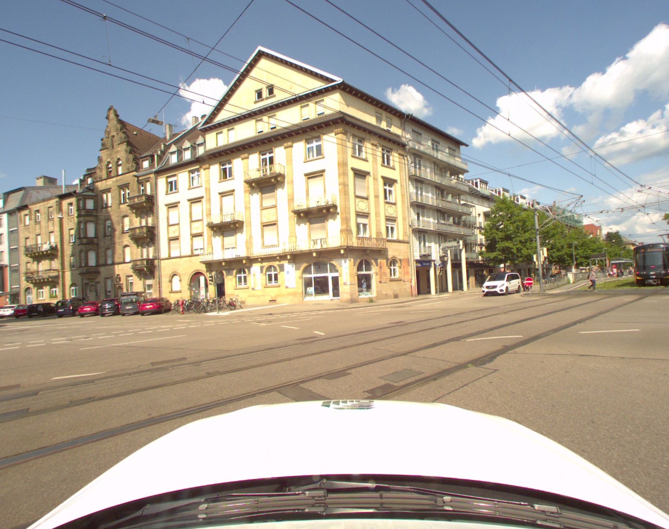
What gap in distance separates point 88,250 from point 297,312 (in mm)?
34360

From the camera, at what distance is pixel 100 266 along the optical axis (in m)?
41.3

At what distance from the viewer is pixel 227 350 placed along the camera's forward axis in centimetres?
824

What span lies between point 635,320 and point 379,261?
21.1m

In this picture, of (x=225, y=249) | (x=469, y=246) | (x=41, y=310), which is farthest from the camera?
(x=469, y=246)

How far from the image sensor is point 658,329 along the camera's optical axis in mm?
7444

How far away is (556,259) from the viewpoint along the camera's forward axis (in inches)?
2608

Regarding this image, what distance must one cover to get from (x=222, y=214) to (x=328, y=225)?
1213cm

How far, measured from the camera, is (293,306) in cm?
2679

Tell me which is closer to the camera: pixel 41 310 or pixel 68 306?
pixel 68 306

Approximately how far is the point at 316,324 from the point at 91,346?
767cm

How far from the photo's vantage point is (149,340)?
1143 centimetres

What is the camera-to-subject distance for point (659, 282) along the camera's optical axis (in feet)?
78.0

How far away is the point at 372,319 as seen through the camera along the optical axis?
13.3 m

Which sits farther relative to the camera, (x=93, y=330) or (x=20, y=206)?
(x=20, y=206)

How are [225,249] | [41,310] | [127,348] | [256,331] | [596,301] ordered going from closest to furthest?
[127,348]
[256,331]
[596,301]
[225,249]
[41,310]

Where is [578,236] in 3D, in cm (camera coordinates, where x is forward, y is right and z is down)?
(7582, 5871, -670)

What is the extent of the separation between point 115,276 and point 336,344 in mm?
41756

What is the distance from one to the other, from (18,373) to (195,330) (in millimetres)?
7032

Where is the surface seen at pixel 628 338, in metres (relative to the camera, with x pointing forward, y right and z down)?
(6.74, 6.40, 1.59)

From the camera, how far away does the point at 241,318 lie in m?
20.1

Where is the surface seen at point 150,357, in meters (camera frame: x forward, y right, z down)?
(7.94, -4.48, 2.25)

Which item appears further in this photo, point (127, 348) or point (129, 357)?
point (127, 348)
